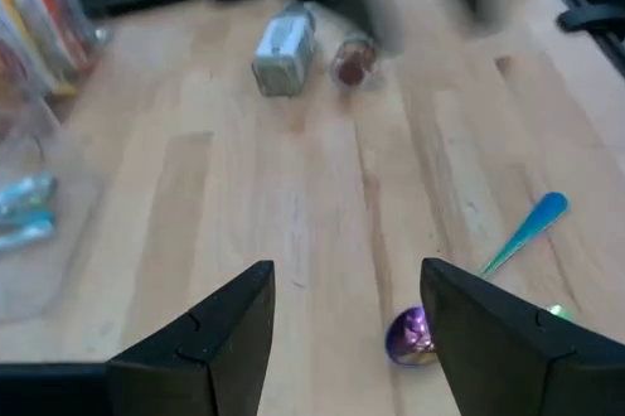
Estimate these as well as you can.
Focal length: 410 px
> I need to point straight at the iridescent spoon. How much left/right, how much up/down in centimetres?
4.9 centimeters right, then 10.2 centimeters down
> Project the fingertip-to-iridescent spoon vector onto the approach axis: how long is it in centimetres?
9.9 centimeters
